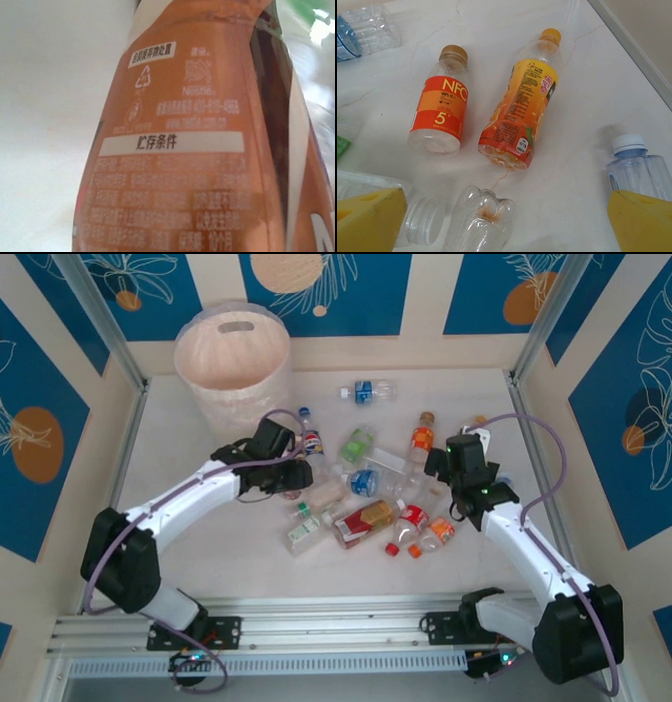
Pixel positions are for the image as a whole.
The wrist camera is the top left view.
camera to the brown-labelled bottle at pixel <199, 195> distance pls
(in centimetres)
About 5 centimetres.
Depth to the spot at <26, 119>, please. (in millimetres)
About 189 millimetres.
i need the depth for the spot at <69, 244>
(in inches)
About 8 inches.
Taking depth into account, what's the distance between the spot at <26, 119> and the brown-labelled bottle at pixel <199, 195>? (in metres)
About 0.16 metres.
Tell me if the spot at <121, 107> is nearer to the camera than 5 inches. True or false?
True.
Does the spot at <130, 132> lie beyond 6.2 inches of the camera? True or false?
False.
